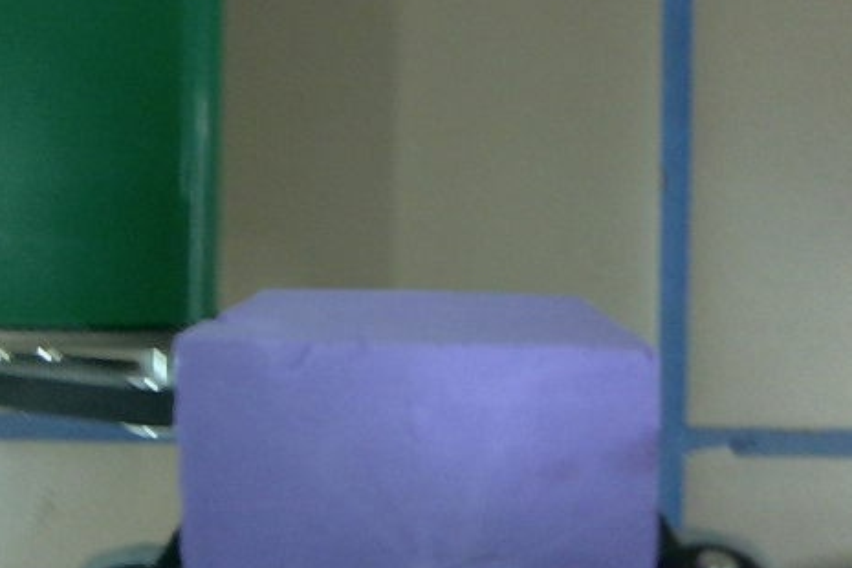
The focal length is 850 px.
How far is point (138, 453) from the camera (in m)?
0.29
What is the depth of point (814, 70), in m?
0.28
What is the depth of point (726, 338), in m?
0.28
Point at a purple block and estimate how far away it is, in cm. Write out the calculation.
Pixel: (418, 442)
Edge pixels: (180, 452), (656, 452)
Size in pixels = 656 - 180 = 476 px
Actual size ≈ 6.0 cm
Depth = focal length * actual size / size in pixels = 850 * 6.0 / 476 = 10.7 cm
